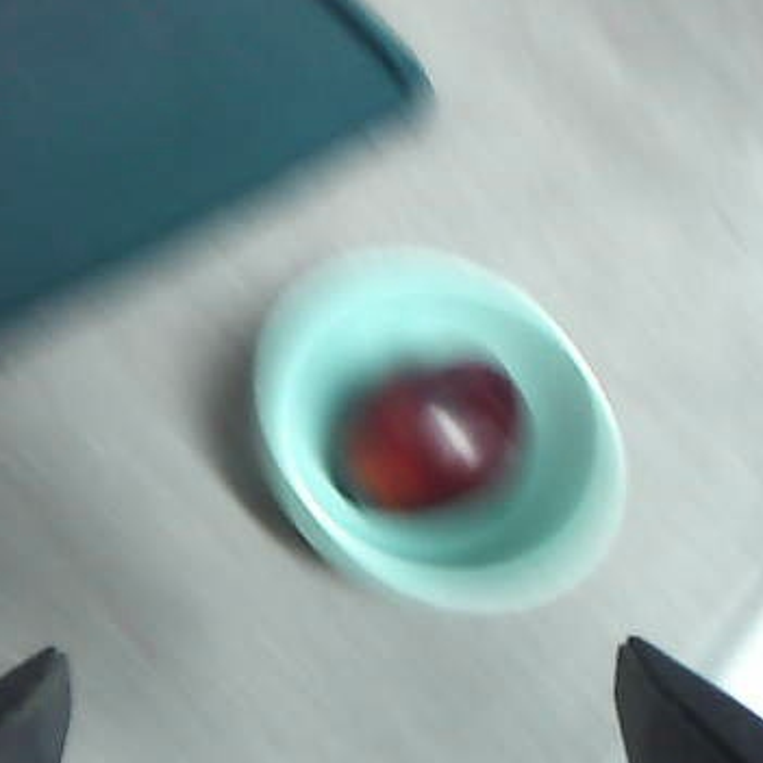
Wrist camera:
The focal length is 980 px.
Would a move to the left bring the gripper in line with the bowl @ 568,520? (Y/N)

N.

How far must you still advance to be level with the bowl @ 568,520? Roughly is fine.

19 centimeters.

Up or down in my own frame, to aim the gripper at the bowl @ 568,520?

Down.

